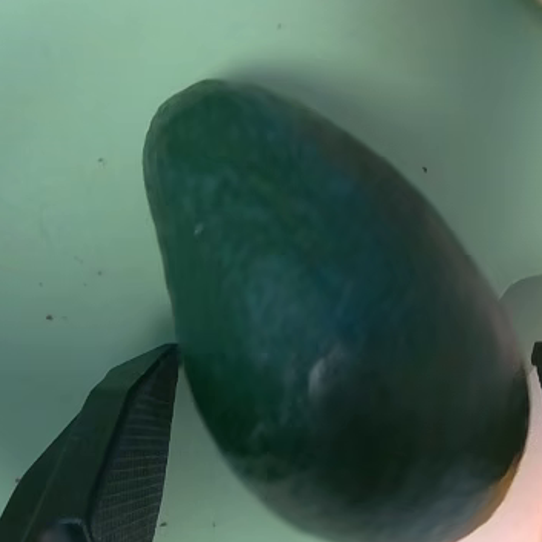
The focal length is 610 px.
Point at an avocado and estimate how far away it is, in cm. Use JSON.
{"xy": [352, 360], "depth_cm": 9.8}
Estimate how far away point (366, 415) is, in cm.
9.9
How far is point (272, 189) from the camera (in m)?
0.10
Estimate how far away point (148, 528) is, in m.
0.10
